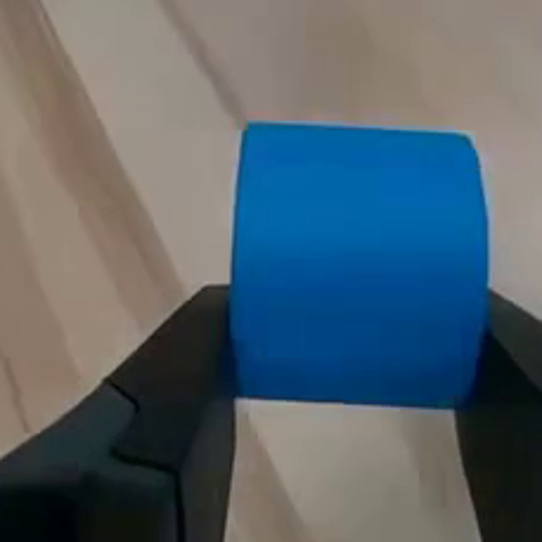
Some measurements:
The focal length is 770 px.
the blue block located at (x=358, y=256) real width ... 3 cm.
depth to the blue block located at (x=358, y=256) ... 9 cm.
